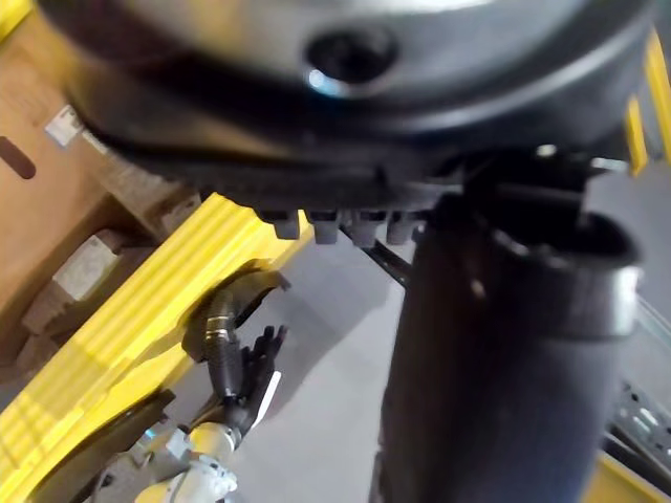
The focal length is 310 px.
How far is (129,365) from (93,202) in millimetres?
296

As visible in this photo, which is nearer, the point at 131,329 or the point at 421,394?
the point at 421,394

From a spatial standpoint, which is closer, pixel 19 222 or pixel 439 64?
pixel 439 64

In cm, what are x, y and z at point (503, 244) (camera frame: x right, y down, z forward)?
(2.2, -0.4, 4.4)

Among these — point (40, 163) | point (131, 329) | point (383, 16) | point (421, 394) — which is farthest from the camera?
point (40, 163)

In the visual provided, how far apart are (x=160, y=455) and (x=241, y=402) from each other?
97 mm

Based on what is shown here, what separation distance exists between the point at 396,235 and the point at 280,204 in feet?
0.239

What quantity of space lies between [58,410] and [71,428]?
2.6cm

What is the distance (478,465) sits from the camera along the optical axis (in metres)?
0.054

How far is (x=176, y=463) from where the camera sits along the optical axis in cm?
28.1

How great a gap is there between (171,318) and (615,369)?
36.0cm

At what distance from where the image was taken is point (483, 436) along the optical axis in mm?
52

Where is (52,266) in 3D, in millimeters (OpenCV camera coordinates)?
(-462, -5, 483)

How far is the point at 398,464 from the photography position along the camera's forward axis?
6.9cm

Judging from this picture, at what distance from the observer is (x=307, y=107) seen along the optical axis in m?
0.048

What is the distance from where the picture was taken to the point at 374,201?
0.067m

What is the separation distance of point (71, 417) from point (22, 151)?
0.392m

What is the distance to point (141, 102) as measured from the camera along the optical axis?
49 mm

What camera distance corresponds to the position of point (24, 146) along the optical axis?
1.435ft

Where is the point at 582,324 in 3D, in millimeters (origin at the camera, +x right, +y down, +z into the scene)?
(31, 7, 43)

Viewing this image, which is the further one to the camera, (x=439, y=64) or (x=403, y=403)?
(x=403, y=403)

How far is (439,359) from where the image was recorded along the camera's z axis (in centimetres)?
5.6

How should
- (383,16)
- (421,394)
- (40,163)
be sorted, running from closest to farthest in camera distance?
(383,16)
(421,394)
(40,163)
